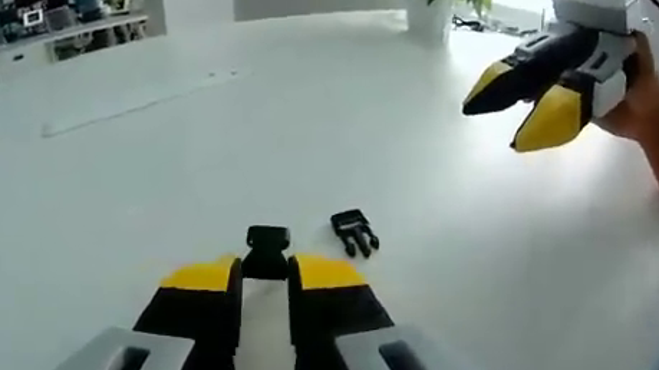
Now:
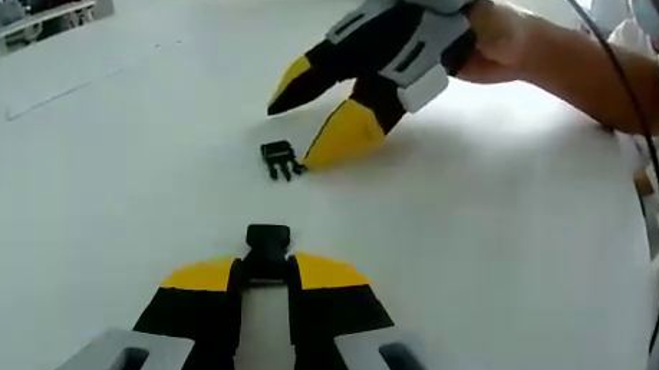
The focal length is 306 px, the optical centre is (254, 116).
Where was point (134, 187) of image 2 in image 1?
[187, 244]
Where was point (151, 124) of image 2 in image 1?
[208, 168]
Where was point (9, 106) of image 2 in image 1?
[50, 122]
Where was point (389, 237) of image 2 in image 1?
[461, 322]
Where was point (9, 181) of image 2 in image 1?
[43, 211]
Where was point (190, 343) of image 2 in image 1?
on the gripper
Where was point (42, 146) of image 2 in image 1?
[83, 176]
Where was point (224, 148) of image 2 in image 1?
[291, 208]
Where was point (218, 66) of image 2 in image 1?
[281, 106]
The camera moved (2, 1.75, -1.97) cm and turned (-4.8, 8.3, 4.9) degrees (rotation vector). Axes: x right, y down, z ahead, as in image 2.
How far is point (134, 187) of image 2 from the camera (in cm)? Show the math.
Match in image 1: (187, 244)
Lens distortion: too large to triangulate
Depth by eye: about 17.0 cm
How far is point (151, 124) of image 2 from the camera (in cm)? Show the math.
Match in image 1: (208, 168)
Lens distortion: small
With the camera's turn undone = (208, 168) rotated by (4.8, -8.3, -4.9) degrees = (166, 149)
Shift in y = 149 - 124 = 25 px
Pixels from centre = 149 - 116 = 33 px
Depth = (focal length * move down - pixels from centre * move ahead) / shift = (306 * 1.75 - 33 * (-1.97)) / 25 = (535.5 - (-65.01)) / 25 = 600.51 / 25 = 24.0 cm
